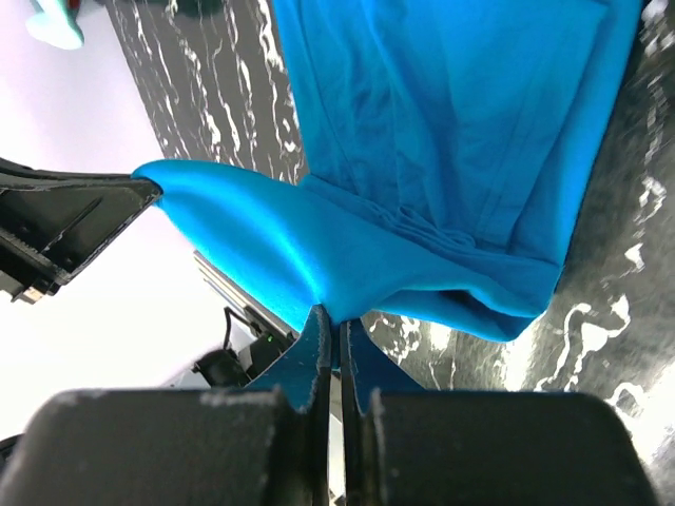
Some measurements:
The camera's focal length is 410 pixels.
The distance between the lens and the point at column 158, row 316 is 890 millimetres.
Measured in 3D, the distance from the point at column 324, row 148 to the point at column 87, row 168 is 528 millimetres.
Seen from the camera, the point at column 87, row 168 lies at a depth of 668 millimetres.
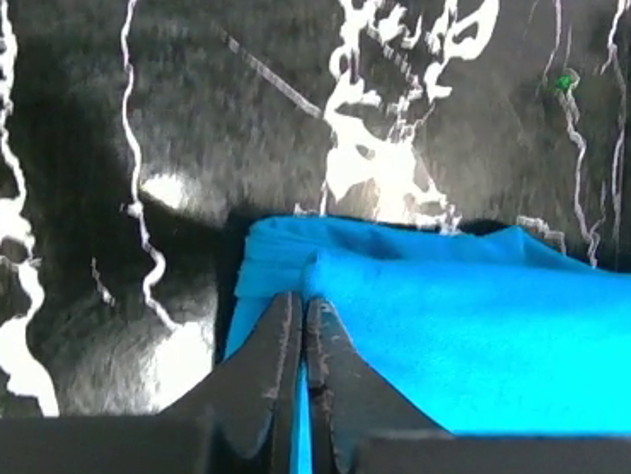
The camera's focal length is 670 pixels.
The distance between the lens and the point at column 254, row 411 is 84 millimetres.
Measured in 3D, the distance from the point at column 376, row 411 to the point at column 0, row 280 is 105 millimetres.
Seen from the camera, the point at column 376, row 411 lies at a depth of 85 millimetres.
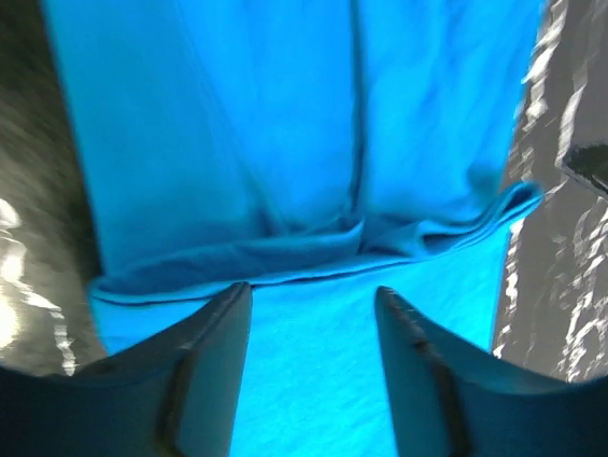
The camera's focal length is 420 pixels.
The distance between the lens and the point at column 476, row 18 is 203 millimetres.
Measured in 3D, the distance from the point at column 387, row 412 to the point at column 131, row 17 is 253 millimetres.
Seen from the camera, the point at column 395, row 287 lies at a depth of 226 millimetres.
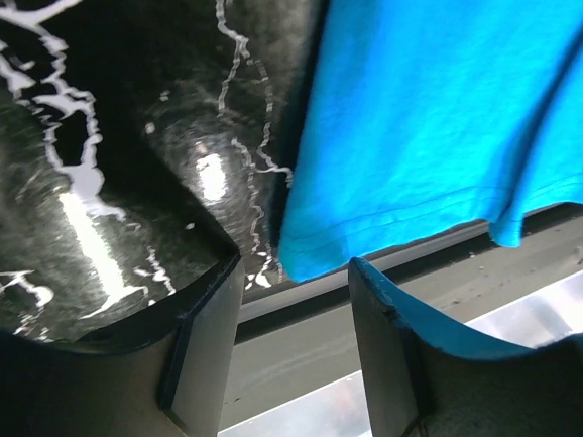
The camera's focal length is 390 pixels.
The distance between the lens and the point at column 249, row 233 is 142 millimetres.
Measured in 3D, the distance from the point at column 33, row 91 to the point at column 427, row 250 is 197 millimetres.
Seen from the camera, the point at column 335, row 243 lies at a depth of 152 millimetres.
